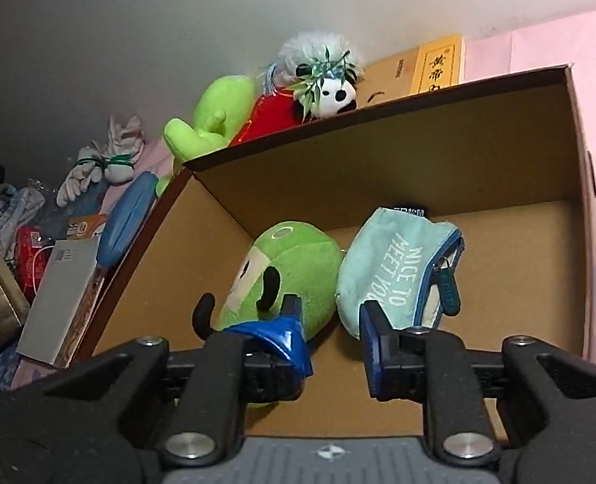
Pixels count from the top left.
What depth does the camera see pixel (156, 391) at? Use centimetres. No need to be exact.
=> 8
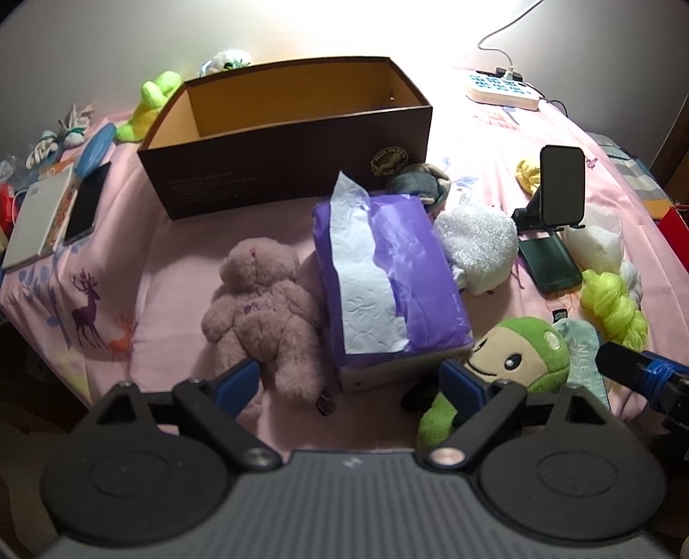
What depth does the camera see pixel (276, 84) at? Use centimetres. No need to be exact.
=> 41
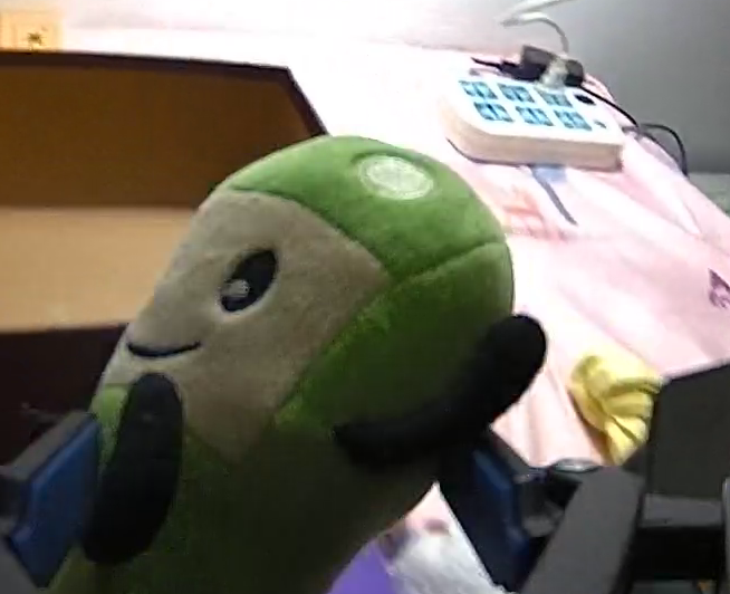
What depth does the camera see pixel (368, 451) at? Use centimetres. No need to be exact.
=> 12
